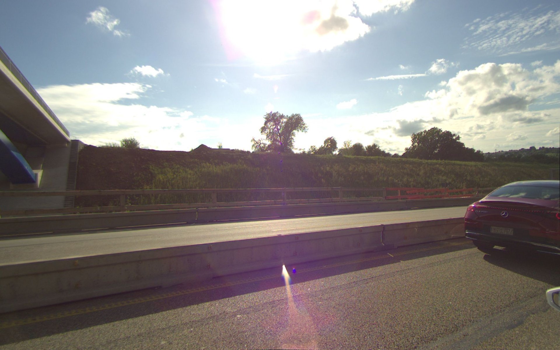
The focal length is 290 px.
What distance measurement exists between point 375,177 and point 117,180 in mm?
48082

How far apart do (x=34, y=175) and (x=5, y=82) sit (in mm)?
19508

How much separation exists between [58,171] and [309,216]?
38.0 metres

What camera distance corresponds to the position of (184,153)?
1932 inches

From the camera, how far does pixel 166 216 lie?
10.5m

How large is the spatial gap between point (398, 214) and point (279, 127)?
69.2 m

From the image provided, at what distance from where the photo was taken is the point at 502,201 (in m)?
4.71

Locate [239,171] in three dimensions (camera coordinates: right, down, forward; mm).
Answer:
(-7189, -875, 47892)

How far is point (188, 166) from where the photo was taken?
45.2 meters

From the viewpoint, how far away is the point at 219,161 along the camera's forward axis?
4931cm

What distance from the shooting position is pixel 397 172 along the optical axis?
68116 millimetres

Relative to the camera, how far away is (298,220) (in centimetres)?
1050

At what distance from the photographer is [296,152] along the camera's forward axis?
6164 centimetres

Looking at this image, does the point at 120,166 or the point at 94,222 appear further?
the point at 120,166

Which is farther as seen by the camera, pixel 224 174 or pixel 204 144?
pixel 204 144

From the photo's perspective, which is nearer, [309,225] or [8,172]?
[309,225]

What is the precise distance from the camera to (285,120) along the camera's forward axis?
7371cm

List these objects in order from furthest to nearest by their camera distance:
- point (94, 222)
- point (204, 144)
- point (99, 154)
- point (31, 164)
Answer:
1. point (204, 144)
2. point (99, 154)
3. point (31, 164)
4. point (94, 222)

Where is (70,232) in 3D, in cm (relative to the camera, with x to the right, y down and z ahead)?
(-617, 155, 836)

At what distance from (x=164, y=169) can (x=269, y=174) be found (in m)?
17.0

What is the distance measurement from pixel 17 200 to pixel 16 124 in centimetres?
815

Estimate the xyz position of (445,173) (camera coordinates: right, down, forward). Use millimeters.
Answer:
(44361, -1076, 77990)

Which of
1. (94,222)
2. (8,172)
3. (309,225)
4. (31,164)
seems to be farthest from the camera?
(31,164)
